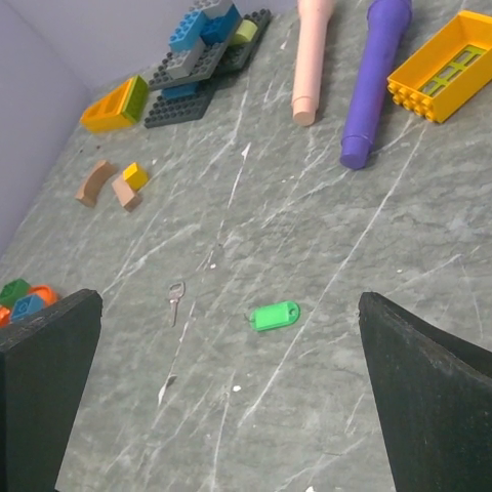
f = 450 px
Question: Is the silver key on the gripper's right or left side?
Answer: left

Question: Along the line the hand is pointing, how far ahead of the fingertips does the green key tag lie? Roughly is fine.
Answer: roughly 128mm

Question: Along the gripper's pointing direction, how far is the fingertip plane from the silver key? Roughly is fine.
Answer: roughly 200mm

